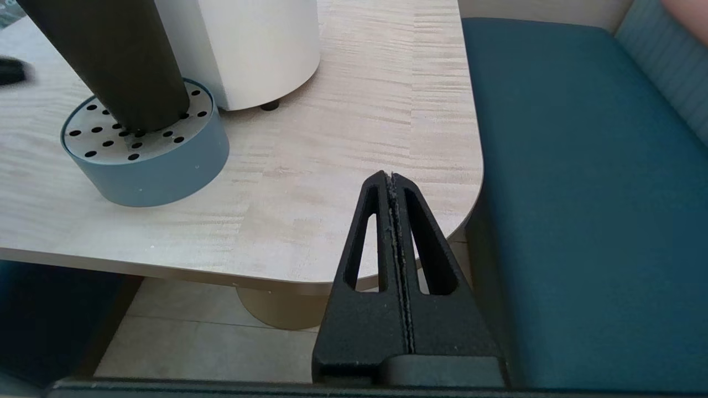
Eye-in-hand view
The cup at pixel 116,61 and the spot at 575,345: distance? (in inches)

25

the spot at 211,55 further from lens than the spot at 597,38
Reply YES or NO.

NO

Estimate the real-world distance between the spot at 625,356 and the spot at 146,249. (in inches)

25

Range to the cup at pixel 116,61? (in inches)

9

How far does the camera sit from the spot at 625,356? (in inches)

20

The spot at 118,294 nearer to the lens than the spot at 158,148? Reply YES or NO.

NO

For this photo, is the spot at 146,249 or the spot at 575,345 closer to the camera?

spot at 146,249

need distance the spot at 118,294 to the spot at 158,148
(in inches)

34

